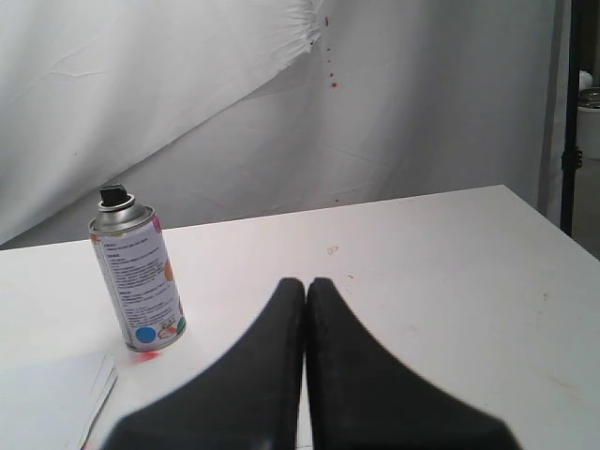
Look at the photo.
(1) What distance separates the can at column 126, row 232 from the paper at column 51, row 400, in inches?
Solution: 6.3 inches
